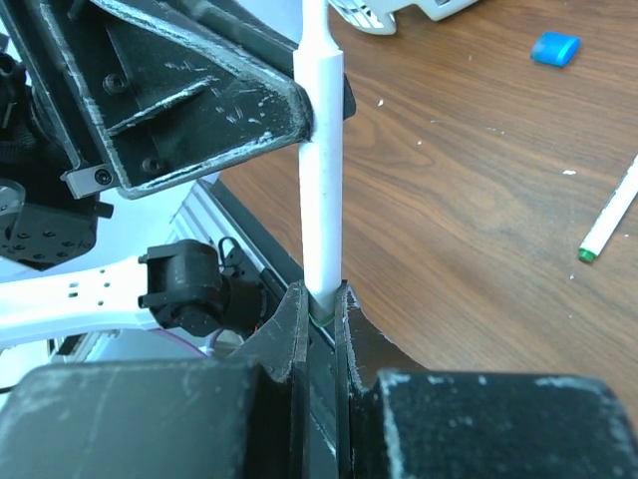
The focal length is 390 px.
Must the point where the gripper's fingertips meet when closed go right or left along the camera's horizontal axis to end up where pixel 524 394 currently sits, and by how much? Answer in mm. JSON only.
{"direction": "right", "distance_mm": 18}

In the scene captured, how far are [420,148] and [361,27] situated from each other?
19.8cm

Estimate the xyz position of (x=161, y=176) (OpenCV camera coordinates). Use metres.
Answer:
(-0.060, -0.025, 0.143)

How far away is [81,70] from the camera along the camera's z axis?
12.8 cm

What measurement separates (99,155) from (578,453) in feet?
0.542

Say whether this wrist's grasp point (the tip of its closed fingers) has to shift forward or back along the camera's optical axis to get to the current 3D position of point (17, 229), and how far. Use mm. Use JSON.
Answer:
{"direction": "forward", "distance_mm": 75}

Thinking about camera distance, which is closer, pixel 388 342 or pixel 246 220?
pixel 388 342

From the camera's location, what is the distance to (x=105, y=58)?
0.132 metres

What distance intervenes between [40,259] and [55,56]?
0.555 feet

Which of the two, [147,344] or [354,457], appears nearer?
[354,457]

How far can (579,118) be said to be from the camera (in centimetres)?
32.8

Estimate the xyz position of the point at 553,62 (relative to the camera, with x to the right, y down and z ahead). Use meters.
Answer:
(0.203, -0.164, 0.347)

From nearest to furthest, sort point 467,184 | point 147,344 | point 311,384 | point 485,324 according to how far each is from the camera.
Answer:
point 485,324
point 467,184
point 311,384
point 147,344

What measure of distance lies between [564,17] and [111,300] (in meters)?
0.500

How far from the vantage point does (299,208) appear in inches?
20.04

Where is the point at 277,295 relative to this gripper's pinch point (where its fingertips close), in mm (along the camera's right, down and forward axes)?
(-59, 44, 332)

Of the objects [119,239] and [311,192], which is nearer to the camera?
[311,192]

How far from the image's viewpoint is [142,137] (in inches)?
5.48

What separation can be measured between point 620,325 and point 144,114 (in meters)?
0.319

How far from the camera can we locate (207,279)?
39.0 cm

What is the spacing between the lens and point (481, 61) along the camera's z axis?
403mm

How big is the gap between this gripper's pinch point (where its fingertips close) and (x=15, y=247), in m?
0.211

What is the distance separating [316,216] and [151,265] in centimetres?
32.5

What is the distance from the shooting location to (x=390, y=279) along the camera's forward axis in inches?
15.60

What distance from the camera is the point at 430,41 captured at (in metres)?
0.453

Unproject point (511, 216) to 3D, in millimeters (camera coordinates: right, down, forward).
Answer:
(161, -26, 340)

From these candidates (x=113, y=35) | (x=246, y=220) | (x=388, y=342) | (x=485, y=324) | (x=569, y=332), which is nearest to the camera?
(x=388, y=342)
